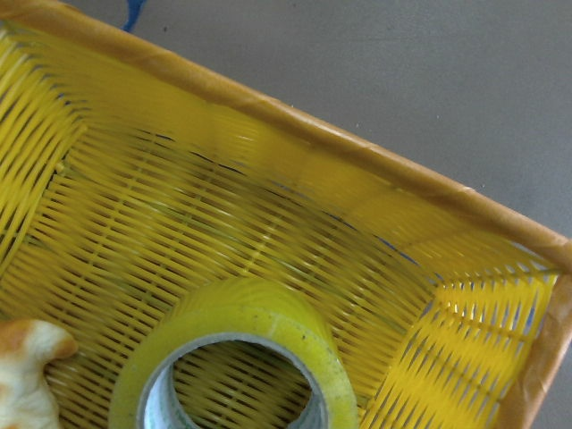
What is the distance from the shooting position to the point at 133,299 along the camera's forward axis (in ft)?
0.738

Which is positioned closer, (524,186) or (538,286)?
(538,286)

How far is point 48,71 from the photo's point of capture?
0.617ft

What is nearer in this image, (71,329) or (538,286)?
(538,286)

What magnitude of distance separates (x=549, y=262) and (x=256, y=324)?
12.6 centimetres

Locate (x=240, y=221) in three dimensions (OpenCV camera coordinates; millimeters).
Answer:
(-25, 4, 224)

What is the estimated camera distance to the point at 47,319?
0.225 metres

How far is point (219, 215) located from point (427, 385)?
13.8 cm

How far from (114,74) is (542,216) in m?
0.234

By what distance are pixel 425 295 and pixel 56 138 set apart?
0.212m

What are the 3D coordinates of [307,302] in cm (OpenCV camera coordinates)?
(1.1, 4.8, 22.0)

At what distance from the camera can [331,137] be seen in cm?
16.4

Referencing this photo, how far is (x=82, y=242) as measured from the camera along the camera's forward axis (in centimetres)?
22.4

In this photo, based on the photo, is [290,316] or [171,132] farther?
[171,132]

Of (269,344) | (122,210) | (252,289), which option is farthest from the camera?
(122,210)

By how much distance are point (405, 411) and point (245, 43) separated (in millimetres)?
215

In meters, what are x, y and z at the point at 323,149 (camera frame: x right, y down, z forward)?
(0.015, -0.026, 0.170)

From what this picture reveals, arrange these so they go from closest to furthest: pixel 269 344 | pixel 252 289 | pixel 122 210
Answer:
pixel 269 344
pixel 252 289
pixel 122 210

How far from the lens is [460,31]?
9.16 inches

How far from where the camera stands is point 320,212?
22.1cm

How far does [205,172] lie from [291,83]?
6.9cm

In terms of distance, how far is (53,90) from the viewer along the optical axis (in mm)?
197

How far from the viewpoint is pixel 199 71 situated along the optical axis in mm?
164
